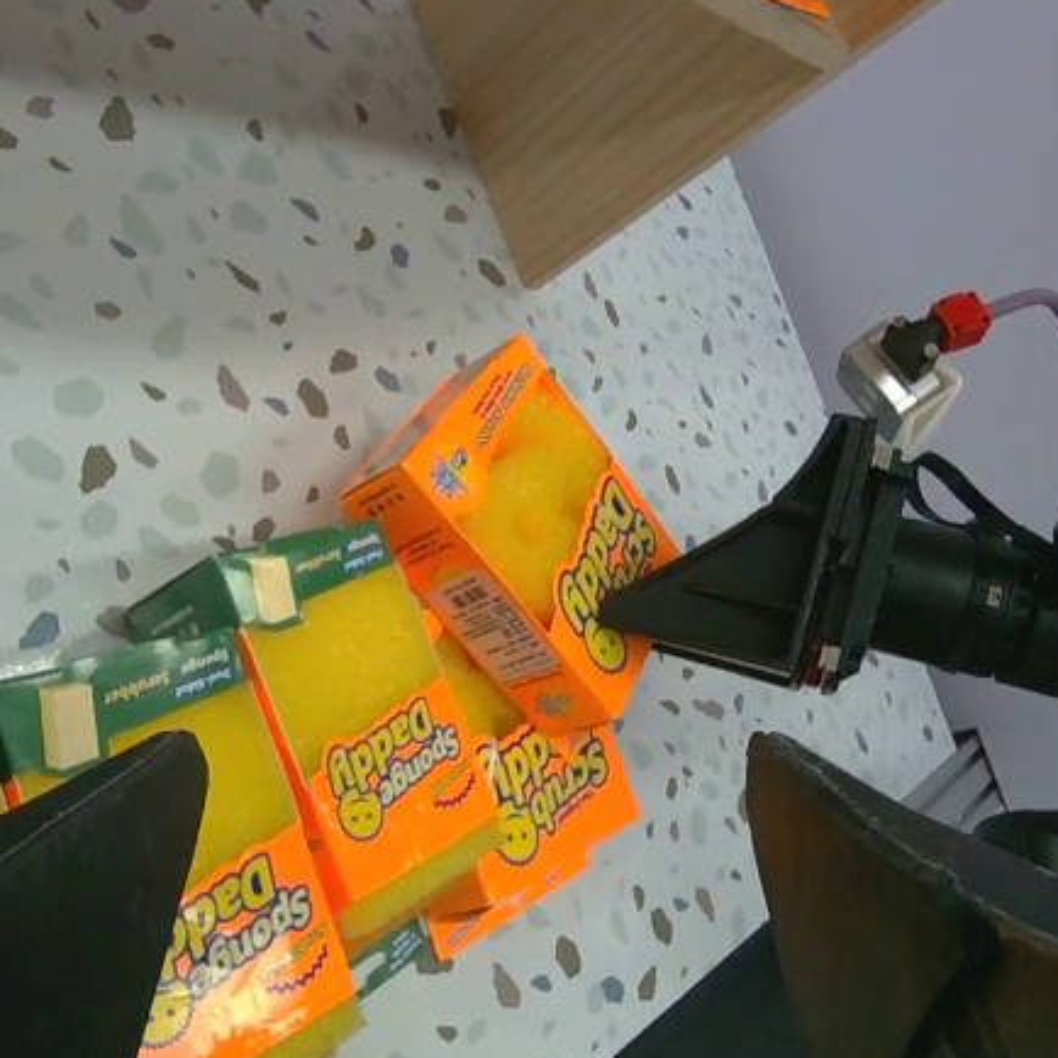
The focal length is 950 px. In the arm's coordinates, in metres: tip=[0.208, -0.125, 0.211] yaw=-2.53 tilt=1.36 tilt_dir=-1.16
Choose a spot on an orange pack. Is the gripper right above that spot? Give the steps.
Orange pack: pixel (515, 520)
Where the gripper would land: (28, 885)
Error right in the image ≈ 0.122 m
Error up in the image ≈ 0.138 m
Image right, in the arm's axes = (cos(yaw), sin(yaw)) = (cos(-2.53), sin(-2.53)) = (-0.819, -0.574)
Image up, in the arm's axes = (-sin(yaw), cos(yaw)) = (0.574, -0.819)
Move = error right × image right + error up × image up = 0.122 × (-0.819, -0.574) + 0.138 × (0.574, -0.819) = (-0.021, -0.183) m
Target = tip + move = (0.208, -0.125) + (-0.021, -0.183) = (0.187, -0.308) m
Length of the move = √((-0.021)² + (-0.183)²) = 0.184 m
Lined up (within 0.02 m)? 0.184 ≥ 0.02, so no
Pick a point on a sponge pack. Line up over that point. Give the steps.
Sponge pack: pixel (396, 798)
Where the gripper would land: (28, 885)
Error right in the image ≈ 0.086 m
Error up in the image ≈ 0.029 m
Image right, in the arm's axes = (cos(yaw), sin(yaw)) = (cos(-2.53), sin(-2.53)) = (-0.819, -0.574)
Image up, in the arm's axes = (-sin(yaw), cos(yaw)) = (0.574, -0.819)
Move = error right × image right + error up × image up = 0.086 × (-0.819, -0.574) + 0.029 × (0.574, -0.819) = (-0.054, -0.073) m
Target = tip + move = (0.208, -0.125) + (-0.054, -0.073) = (0.154, -0.198) m
Length of the move = √((-0.054)² + (-0.073)²) = 0.091 m
Lined up already (within 0.02 m)? 0.091 ≥ 0.02, so no
